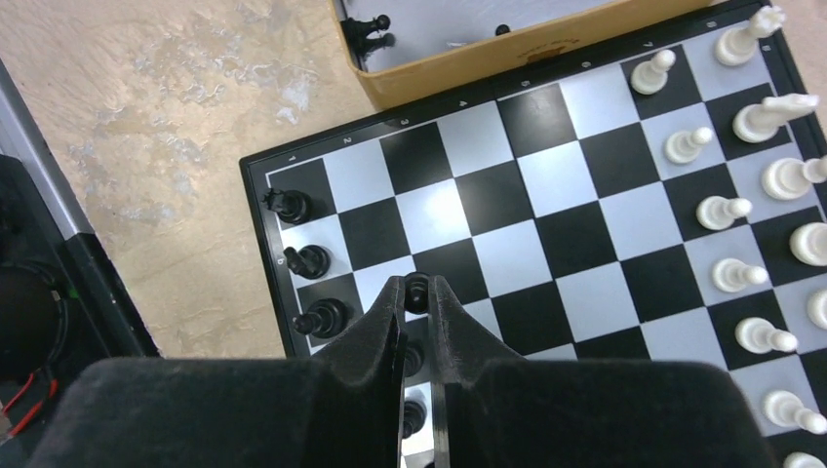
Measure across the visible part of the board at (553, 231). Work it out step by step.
True size ≈ 26.4 cm
Opposite edges: (256, 231), (793, 231)
Size in the image = 793 − 256 = 537 px
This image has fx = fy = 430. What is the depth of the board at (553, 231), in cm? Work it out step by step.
Distance from the camera = focal length × true size ÷ size in the image = 430 × 26.4 ÷ 537 = 21.1 cm
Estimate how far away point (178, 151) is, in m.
0.25
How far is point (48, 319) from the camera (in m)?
0.23
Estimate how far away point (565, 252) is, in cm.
20.7
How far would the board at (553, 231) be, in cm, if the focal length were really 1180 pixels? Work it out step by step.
Distance from the camera = focal length × true size ÷ size in the image = 1180 × 26.4 ÷ 537 = 58.0 cm
